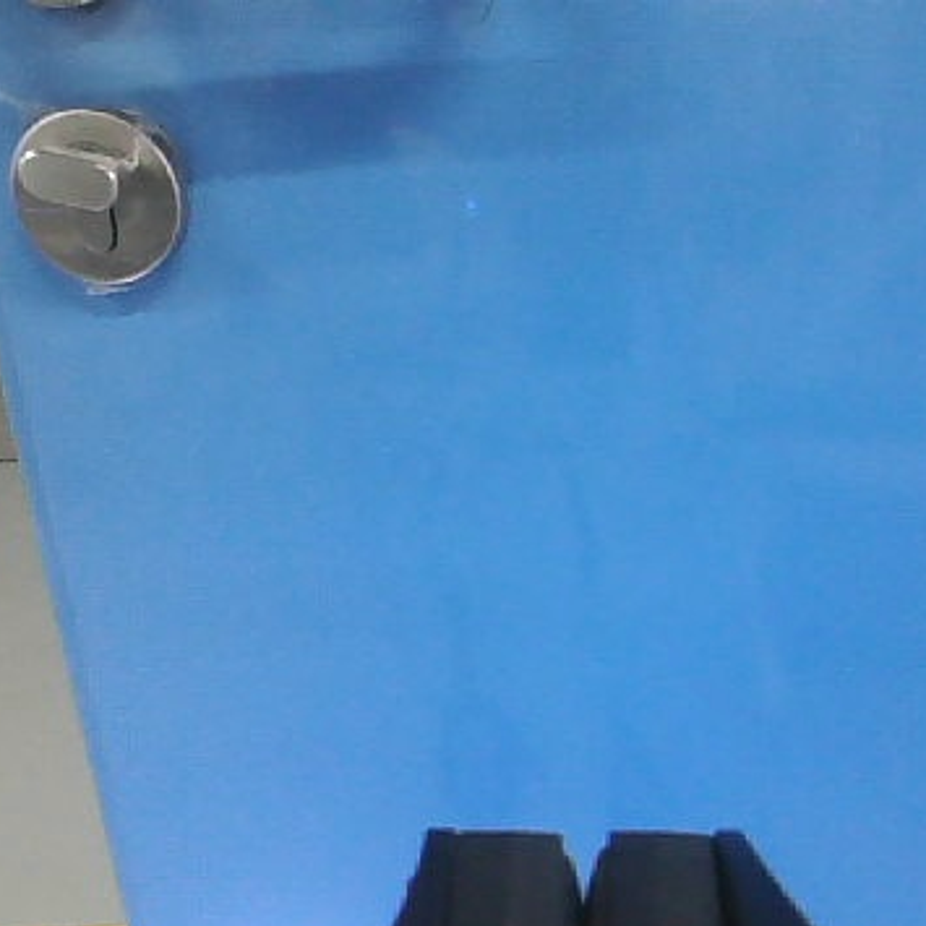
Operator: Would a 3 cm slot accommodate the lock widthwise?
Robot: Nope
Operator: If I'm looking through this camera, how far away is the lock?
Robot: Close to 39 cm.
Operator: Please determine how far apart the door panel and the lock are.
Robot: That's roughly 25 cm.
